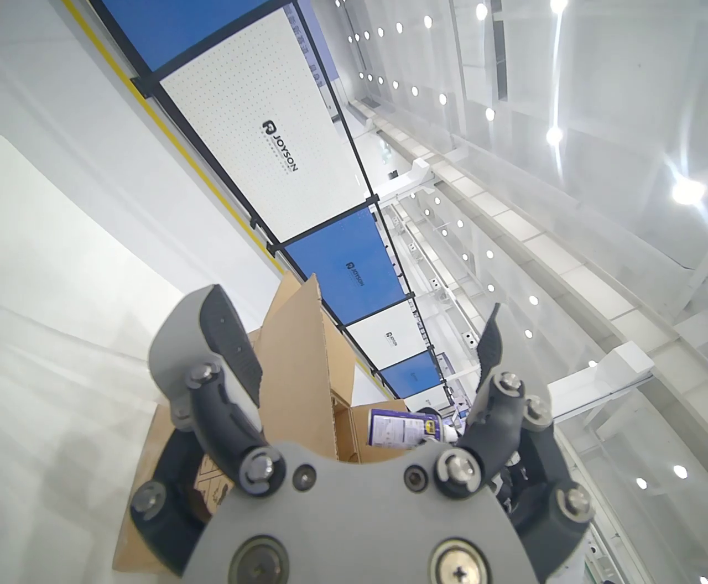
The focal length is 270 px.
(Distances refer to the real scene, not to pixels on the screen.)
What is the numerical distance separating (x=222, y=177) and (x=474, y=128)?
592.8 centimetres

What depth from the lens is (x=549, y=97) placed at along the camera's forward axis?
4.04 meters

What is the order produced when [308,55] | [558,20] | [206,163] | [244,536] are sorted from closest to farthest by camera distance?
[244,536]
[308,55]
[206,163]
[558,20]

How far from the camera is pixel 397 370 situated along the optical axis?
14.575ft

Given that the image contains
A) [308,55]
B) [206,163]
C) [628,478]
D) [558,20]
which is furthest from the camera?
[628,478]

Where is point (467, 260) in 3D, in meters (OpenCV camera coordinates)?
(2.965, -0.889, 7.391)

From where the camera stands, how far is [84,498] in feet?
0.74

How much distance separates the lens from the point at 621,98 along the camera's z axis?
3.13m

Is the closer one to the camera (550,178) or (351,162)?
(351,162)

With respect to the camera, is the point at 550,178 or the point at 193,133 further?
the point at 550,178

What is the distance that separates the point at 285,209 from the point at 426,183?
5.86 meters

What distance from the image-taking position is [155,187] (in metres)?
1.39

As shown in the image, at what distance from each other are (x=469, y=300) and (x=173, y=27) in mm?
7155

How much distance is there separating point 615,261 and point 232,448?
5.98 m

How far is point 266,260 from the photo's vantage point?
2.37m

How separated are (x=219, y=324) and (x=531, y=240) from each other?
635.4cm

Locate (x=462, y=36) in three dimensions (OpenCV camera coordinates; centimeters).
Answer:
(190.9, -487.9, 470.8)

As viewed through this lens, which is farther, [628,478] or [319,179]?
[628,478]

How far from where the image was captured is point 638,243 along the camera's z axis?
3740mm

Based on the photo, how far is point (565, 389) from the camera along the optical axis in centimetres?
468.2

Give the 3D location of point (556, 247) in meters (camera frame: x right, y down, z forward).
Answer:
(3.798, -0.870, 5.058)

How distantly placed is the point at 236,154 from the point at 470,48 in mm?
5409

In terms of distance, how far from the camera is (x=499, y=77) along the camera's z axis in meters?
4.67
